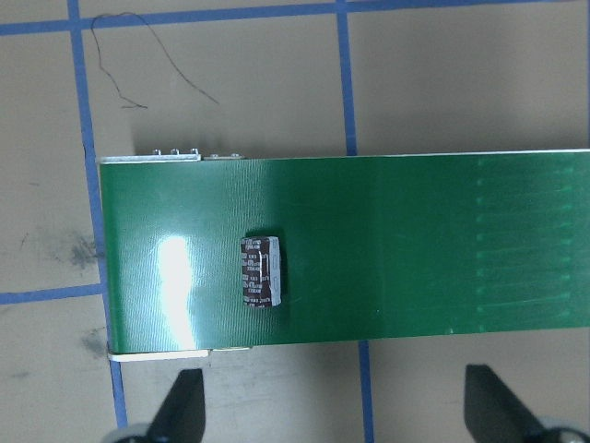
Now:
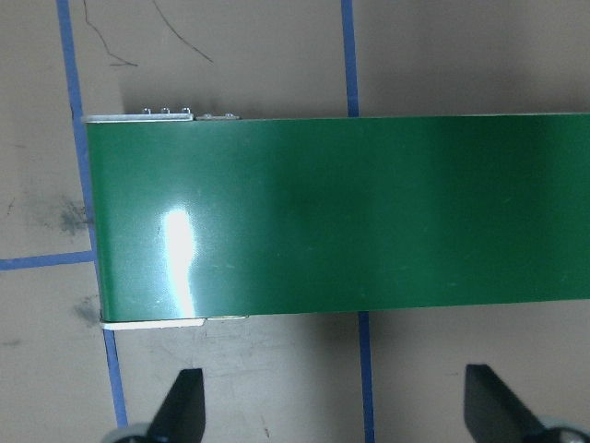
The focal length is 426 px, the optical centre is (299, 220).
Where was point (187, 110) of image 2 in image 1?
[195, 150]
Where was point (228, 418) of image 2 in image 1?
out of view
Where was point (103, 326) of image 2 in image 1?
[111, 357]
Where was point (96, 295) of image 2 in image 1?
[103, 327]
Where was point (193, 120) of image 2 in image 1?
[200, 160]
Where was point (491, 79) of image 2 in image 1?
[481, 118]
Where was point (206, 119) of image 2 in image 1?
[213, 159]
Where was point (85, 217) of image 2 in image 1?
[95, 251]
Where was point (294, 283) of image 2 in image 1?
[296, 315]
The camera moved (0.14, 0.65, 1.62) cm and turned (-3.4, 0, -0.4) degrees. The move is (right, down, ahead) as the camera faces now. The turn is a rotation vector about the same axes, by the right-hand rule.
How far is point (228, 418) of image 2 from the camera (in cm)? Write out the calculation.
In image 1: out of view, so can't triangulate
Estimated depth ≈ 42.0 cm
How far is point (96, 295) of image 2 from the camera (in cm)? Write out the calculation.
In image 1: (103, 327)
Lens distortion: small
Without the rotation = (103, 327) rotated by (3.4, 0, 0.4) degrees = (105, 299)
Shift in x = 105 - 96 = 9 px, too small to triangulate
Estimated depth ≈ 39.7 cm
